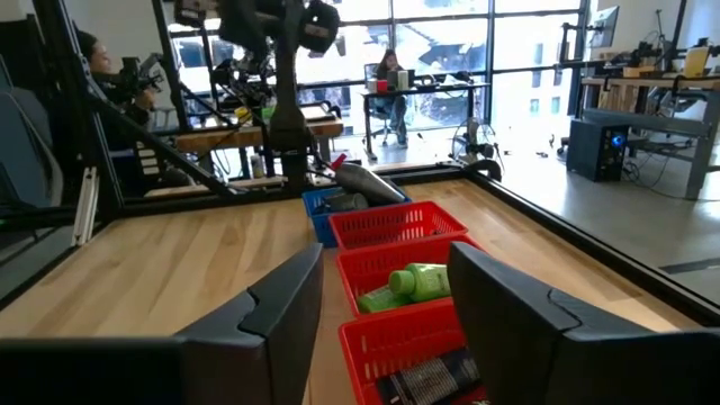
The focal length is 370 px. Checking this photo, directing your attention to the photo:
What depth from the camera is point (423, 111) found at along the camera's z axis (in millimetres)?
3687

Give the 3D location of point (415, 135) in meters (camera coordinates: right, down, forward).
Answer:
(0.601, -0.701, 3.810)

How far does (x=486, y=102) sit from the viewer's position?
3719mm

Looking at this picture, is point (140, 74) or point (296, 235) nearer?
point (296, 235)

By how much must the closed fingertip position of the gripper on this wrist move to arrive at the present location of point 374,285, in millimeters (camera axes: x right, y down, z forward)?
(8, 74, 305)

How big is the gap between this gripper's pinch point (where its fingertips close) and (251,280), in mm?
384

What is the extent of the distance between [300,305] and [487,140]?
3.578 m

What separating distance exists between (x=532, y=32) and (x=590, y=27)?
1.637 feet

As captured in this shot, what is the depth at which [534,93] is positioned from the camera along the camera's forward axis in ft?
12.191

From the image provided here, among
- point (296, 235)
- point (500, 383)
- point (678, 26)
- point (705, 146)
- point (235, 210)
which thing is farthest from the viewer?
point (678, 26)

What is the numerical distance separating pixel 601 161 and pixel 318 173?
3.040m

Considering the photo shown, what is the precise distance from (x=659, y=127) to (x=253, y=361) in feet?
11.642

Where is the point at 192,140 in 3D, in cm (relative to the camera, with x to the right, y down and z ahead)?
(-74.2, -28.3, 164.3)

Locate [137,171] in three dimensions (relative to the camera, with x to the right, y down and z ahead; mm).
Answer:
(-1013, -145, 1675)

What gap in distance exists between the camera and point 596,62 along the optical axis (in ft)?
10.982

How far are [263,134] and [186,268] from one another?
123.8 cm

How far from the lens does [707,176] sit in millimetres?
2679

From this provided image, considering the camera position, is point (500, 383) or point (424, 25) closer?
point (500, 383)

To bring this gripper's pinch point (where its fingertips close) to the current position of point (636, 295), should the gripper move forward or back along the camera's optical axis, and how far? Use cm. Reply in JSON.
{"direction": "forward", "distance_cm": 26.9}

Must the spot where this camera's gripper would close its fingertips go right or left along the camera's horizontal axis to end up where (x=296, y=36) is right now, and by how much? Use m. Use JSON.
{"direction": "left", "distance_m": 0.083}

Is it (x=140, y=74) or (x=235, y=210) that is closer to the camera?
(x=235, y=210)

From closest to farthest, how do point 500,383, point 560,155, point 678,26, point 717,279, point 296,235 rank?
point 500,383 → point 296,235 → point 717,279 → point 678,26 → point 560,155

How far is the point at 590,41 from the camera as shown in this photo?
135.50 inches

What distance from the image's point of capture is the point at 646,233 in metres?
2.150

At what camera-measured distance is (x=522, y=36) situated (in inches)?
140.22

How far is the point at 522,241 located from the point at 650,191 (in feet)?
9.756

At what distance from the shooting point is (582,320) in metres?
0.061
